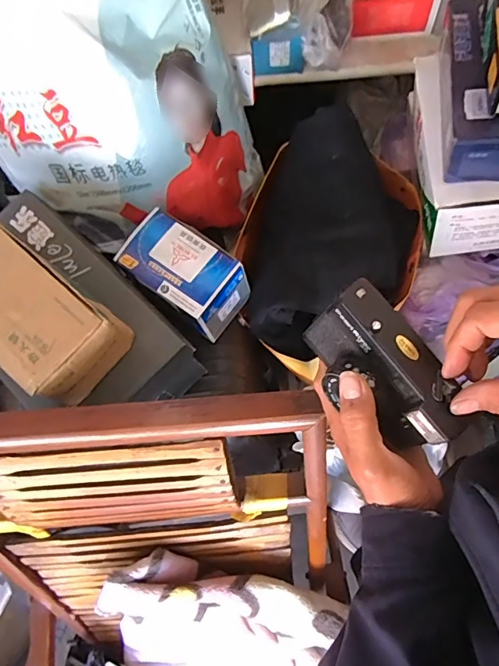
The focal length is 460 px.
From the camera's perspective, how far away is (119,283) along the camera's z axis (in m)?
0.555

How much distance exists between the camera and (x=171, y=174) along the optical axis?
23.70 inches

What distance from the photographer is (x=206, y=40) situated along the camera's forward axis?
56.1 cm

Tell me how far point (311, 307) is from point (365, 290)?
27.2 cm

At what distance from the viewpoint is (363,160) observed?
0.645m

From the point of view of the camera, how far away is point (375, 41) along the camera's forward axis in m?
0.765

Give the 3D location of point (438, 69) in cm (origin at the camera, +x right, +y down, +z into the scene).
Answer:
(24.5, -33.0, 62.8)

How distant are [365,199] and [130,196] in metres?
0.298

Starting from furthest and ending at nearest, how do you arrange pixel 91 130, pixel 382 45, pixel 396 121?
pixel 396 121, pixel 382 45, pixel 91 130

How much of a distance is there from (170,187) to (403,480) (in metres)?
0.471

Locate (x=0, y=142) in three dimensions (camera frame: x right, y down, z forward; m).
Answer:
(-0.292, -0.217, 0.610)

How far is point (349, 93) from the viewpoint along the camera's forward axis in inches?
36.47

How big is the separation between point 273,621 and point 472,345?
1.704 ft

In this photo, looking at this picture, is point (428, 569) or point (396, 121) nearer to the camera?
point (428, 569)

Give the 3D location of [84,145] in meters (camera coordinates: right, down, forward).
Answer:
(-0.181, -0.202, 0.566)

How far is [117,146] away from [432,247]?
406mm

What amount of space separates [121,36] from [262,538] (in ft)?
1.941

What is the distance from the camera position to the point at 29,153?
599mm

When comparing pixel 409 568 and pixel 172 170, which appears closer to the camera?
pixel 409 568

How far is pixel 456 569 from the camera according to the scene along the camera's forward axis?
0.849ft

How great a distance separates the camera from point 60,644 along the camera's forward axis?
2.487 ft

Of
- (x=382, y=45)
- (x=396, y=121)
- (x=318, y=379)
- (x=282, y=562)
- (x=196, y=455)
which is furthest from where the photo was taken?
(x=396, y=121)

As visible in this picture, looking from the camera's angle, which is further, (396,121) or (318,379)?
(396,121)
